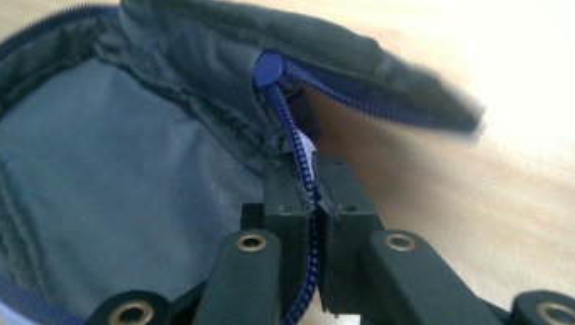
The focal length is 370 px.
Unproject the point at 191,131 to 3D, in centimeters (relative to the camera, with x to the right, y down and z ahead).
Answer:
(-5.0, -1.6, 18.9)

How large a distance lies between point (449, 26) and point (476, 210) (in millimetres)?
158

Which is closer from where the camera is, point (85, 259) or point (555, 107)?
point (85, 259)

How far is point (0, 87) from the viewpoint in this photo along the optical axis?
0.200 metres

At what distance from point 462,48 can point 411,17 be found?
5.1cm

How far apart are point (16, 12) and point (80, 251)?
37.0 cm

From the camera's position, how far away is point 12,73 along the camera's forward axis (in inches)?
7.95

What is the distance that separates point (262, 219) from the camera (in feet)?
0.278

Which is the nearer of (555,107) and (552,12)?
(555,107)

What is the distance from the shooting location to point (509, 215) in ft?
0.560

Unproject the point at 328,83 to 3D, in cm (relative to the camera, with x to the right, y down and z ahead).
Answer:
(1.3, -2.6, 12.2)

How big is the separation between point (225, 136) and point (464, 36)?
0.189m

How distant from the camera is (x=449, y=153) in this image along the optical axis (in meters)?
0.197

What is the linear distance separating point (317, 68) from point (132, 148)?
0.385ft

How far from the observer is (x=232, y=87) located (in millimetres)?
165

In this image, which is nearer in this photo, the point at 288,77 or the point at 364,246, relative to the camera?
the point at 364,246

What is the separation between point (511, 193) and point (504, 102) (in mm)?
65

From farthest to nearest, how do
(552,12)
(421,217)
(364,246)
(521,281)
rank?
(552,12), (421,217), (521,281), (364,246)

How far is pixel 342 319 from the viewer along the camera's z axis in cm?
15.0

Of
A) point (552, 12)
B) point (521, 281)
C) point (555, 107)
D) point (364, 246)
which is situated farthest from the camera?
point (552, 12)

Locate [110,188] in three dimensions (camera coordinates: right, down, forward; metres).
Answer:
(-0.087, 0.013, 0.177)

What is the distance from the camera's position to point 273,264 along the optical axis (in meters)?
0.064

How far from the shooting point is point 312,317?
0.151 meters
